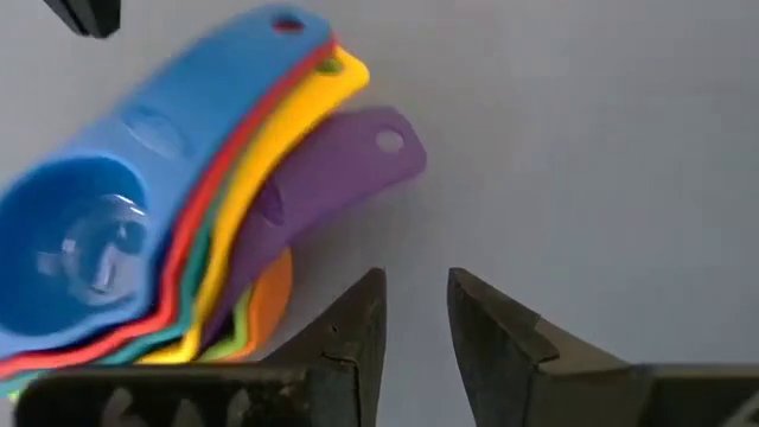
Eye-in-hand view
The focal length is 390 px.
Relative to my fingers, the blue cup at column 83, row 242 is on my left.
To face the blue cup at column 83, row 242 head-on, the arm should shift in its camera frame up.
